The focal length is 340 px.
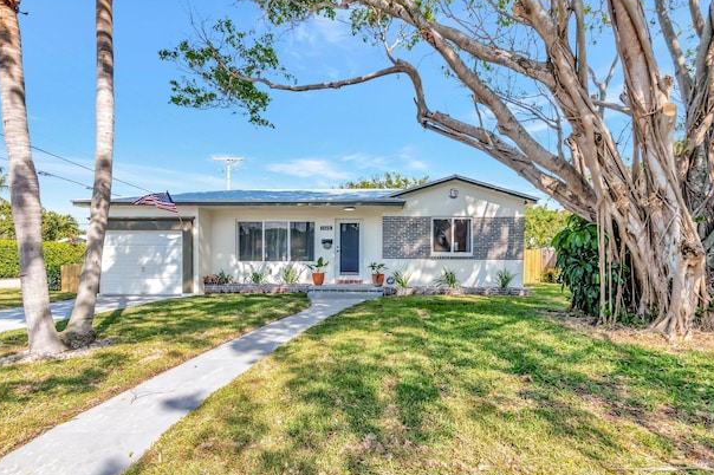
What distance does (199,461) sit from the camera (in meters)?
2.14

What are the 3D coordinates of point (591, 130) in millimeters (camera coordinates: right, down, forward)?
(3258, -1480, 4695)

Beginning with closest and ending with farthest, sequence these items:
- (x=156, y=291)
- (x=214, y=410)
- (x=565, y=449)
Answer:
(x=565, y=449), (x=214, y=410), (x=156, y=291)

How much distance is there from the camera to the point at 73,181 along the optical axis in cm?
2454

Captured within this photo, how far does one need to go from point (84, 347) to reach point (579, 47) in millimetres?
8028

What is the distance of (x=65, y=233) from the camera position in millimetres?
26479

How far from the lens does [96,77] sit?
5.00 meters

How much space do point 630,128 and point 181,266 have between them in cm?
1119

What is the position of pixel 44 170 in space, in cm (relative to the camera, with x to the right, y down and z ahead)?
(-2086, -444, 2353)

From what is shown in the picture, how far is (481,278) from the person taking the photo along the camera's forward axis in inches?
427

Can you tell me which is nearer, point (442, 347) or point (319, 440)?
point (319, 440)

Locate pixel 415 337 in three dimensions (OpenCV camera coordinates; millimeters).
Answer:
(875, 1488, 5052)

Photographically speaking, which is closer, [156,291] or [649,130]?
[649,130]

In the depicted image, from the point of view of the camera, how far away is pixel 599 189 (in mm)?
4842

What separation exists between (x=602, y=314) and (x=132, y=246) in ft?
39.7

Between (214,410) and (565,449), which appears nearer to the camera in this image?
(565,449)

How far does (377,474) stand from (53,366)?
160 inches

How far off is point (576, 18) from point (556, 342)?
4472 mm

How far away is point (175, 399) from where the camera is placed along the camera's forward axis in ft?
10.1

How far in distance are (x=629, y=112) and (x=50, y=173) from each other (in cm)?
3060

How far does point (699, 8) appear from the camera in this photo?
579 cm

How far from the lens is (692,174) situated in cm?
535

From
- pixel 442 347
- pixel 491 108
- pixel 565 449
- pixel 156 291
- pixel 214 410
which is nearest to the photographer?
pixel 565 449
